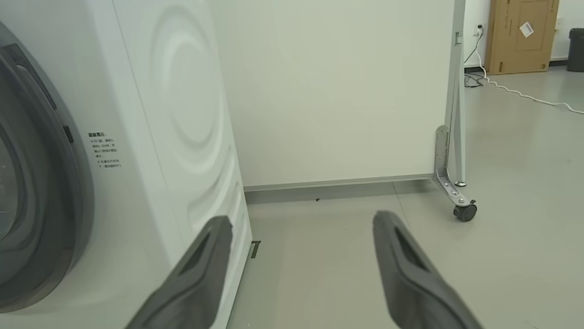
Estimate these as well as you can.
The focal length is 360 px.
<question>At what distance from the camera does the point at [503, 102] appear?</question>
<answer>77.9 inches</answer>
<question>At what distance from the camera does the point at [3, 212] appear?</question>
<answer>20.6 inches</answer>
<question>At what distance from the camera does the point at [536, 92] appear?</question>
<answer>83.1 inches</answer>
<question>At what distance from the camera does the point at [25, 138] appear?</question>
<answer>16.2 inches</answer>
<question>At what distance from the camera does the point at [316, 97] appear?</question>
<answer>40.6 inches</answer>
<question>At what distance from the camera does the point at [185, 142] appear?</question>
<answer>23.0 inches</answer>
